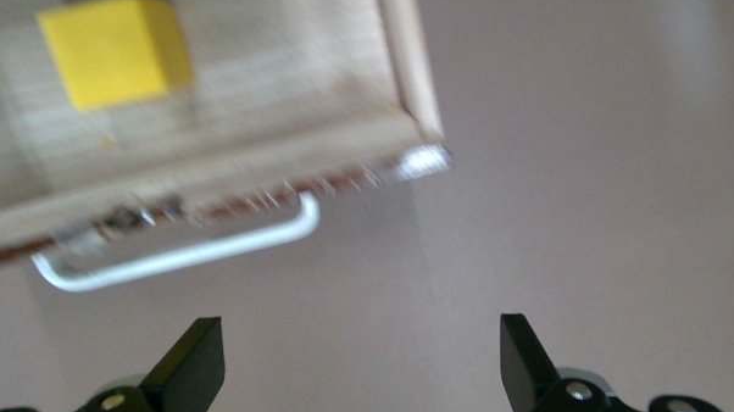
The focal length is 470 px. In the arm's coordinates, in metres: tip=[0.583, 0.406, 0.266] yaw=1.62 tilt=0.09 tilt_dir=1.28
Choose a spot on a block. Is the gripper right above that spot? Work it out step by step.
Block: at (114, 48)
Spot straight below the gripper: (354, 175)
Error right in the picture ~ -0.120 m
Error up in the picture ~ 0.102 m
Picture right, in the arm's axes = (cos(yaw), sin(yaw)) = (cos(1.62), sin(1.62)) = (-0.049, 0.999)
Picture up, in the arm's axes = (-sin(yaw), cos(yaw)) = (-0.999, -0.049)
Move = error right * picture right + error up * picture up = -0.120 * (-0.049, 0.999) + 0.102 * (-0.999, -0.049) = (-0.096, -0.125) m
New position = tip + move = (0.583, 0.406) + (-0.096, -0.125) = (0.487, 0.281) m
Length of the move = sqrt((-0.096)**2 + (-0.125)**2) = 0.158 m
Lined up (within 0.02 m)? 0.158 >= 0.02, so no
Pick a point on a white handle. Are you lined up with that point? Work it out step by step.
White handle: at (184, 252)
Spot straight below the gripper: (354, 175)
Error right in the picture ~ -0.152 m
Error up in the picture ~ -0.066 m
Picture right, in the arm's axes = (cos(yaw), sin(yaw)) = (cos(1.62), sin(1.62)) = (-0.049, 0.999)
Picture up, in the arm's axes = (-sin(yaw), cos(yaw)) = (-0.999, -0.049)
Move = error right * picture right + error up * picture up = -0.152 * (-0.049, 0.999) + (-0.066) * (-0.999, -0.049) = (0.073, -0.149) m
New position = tip + move = (0.583, 0.406) + (0.073, -0.149) = (0.656, 0.257) m
Length of the move = sqrt(0.073**2 + (-0.149)**2) = 0.166 m
Lined up (within 0.02 m)? 0.166 >= 0.02, so no
